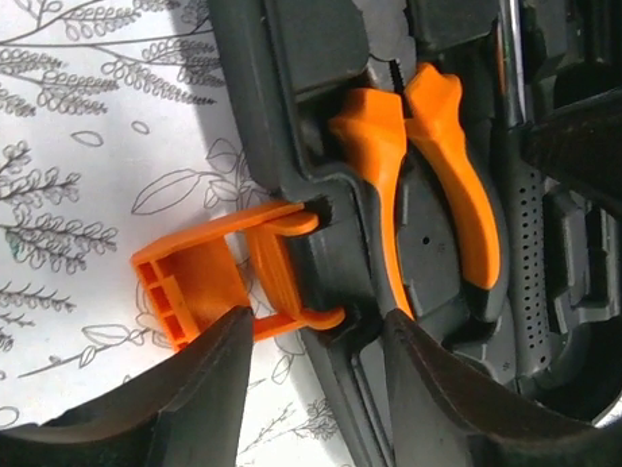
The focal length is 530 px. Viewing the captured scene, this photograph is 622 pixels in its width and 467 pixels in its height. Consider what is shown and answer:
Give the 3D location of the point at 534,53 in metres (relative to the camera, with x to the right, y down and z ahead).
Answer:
(0.073, -0.058, 0.169)

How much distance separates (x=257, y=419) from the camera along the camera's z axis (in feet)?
0.565

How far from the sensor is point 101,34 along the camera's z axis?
0.130 m

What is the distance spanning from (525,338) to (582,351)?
56 millimetres

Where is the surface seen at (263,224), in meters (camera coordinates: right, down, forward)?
(-0.013, -0.002, 0.145)

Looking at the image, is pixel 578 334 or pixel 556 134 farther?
pixel 578 334

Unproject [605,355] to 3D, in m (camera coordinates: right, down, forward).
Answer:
(0.137, 0.057, 0.237)

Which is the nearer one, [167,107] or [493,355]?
[167,107]

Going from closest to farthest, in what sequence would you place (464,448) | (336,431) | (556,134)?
(464,448), (556,134), (336,431)

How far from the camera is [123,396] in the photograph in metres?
0.084

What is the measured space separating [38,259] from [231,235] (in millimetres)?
50

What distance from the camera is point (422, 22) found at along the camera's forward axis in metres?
0.148

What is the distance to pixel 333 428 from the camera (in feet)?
0.621

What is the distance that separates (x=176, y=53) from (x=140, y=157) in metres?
0.029

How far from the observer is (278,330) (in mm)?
153

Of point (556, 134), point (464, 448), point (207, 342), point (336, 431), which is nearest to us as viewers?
point (464, 448)

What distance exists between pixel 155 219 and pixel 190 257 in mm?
14

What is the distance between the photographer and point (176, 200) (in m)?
0.146

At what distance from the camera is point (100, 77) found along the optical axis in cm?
13.1

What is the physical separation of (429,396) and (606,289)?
171 millimetres

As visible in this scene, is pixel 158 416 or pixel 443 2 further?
pixel 443 2

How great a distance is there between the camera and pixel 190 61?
0.141 meters

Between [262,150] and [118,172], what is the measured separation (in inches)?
1.50
